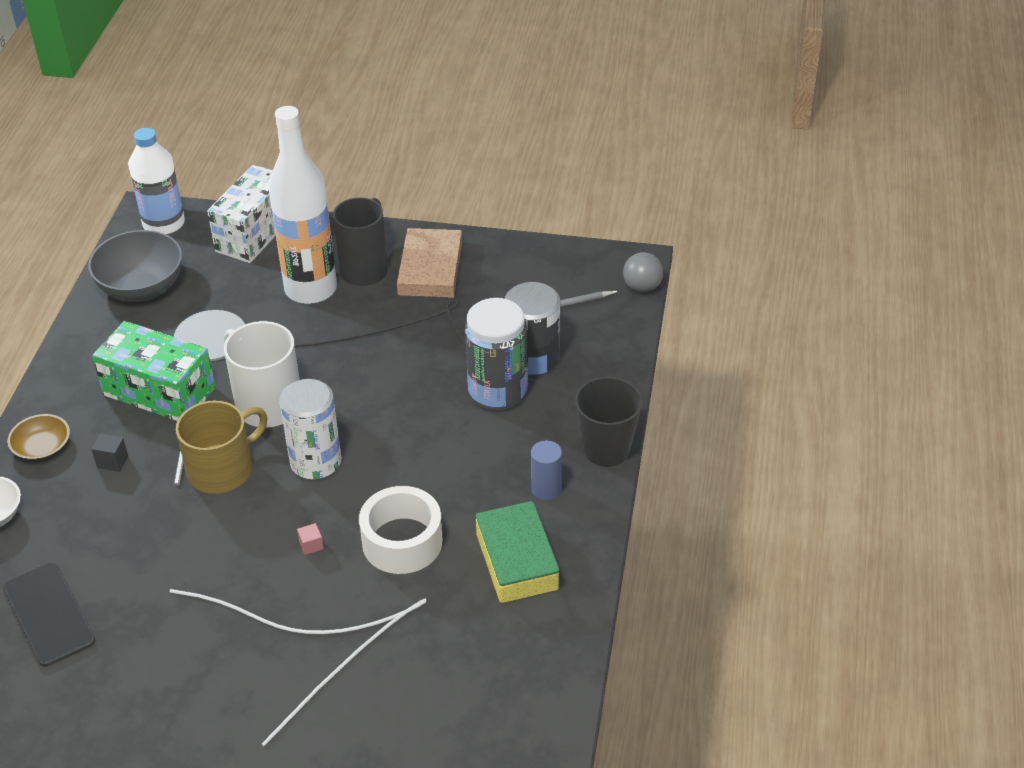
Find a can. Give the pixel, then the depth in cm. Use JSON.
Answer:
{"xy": [539, 324], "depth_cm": 205.7}

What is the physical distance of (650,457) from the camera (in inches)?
116.17

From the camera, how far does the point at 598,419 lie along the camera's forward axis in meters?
2.029

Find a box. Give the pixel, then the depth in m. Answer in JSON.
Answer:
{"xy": [430, 263], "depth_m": 2.258}

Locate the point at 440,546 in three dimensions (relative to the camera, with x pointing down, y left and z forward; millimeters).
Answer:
(198, 87, 1911)

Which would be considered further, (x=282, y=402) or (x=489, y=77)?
(x=489, y=77)

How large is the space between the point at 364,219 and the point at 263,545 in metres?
0.558

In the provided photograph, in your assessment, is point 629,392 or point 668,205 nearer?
point 629,392

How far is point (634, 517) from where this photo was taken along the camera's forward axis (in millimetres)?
2847

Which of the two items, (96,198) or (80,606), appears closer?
(80,606)

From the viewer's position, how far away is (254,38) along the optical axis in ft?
13.068

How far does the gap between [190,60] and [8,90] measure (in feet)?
1.460

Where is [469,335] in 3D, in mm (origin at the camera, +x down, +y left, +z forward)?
(-62, 54, 2010)

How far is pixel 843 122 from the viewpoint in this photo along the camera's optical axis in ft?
12.123

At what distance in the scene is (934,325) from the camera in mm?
3197

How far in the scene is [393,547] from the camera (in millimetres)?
1857

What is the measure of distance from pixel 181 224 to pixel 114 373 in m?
0.375

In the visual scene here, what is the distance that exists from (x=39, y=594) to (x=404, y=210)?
5.802 ft

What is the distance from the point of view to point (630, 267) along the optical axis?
2211 mm
